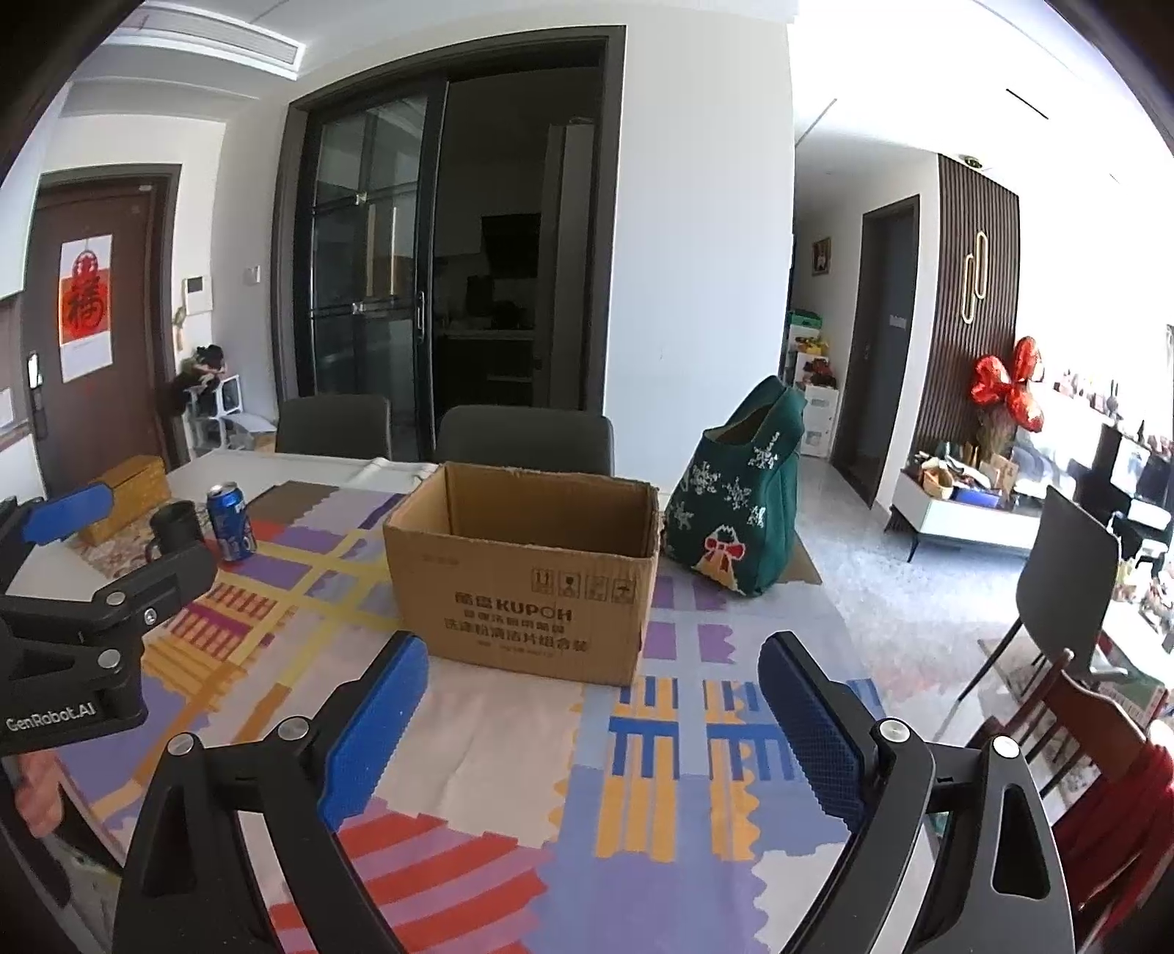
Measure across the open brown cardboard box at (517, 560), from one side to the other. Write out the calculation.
Actual span: about 19.8 cm
Edges: (504, 670), (529, 469)
Span in the image = sqrt((529 - 504)^2 + (670 - 469)^2) = 203 px
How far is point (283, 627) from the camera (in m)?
0.404
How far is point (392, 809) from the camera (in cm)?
25.2
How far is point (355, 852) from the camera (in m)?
0.211
